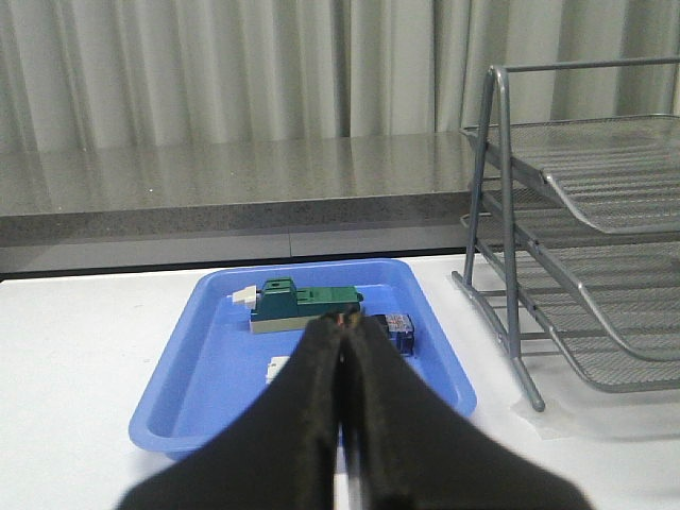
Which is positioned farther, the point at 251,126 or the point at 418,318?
the point at 251,126

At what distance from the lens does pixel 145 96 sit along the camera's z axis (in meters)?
1.247

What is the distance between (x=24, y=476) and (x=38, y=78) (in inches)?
43.52

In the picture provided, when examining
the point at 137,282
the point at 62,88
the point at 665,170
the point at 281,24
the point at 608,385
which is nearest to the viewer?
the point at 608,385

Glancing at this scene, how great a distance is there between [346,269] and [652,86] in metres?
1.025

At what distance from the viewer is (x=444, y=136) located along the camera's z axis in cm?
120.1

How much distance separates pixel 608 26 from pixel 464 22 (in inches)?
13.40

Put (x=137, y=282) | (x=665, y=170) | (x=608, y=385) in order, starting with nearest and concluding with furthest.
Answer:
(x=608, y=385)
(x=665, y=170)
(x=137, y=282)

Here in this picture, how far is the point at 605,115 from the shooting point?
1.280 m

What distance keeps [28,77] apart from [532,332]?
1.236 meters

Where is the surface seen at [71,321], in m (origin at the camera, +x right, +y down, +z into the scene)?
(-0.321, 0.107, 0.626)

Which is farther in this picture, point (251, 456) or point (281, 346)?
point (281, 346)

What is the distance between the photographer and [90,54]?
1212 mm

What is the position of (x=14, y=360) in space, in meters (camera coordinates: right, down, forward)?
(-0.340, 0.134, 0.547)

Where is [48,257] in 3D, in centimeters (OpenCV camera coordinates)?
(-42.2, 3.8, 75.7)

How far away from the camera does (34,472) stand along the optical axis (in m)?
0.393

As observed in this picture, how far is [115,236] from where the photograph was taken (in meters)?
0.746

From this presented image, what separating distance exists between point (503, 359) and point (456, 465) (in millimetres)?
472

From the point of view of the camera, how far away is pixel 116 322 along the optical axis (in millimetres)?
618

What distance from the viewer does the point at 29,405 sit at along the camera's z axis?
472 millimetres

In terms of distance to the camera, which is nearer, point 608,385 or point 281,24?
point 608,385

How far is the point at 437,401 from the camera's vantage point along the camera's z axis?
0.081 meters

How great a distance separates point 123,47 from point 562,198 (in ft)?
3.799
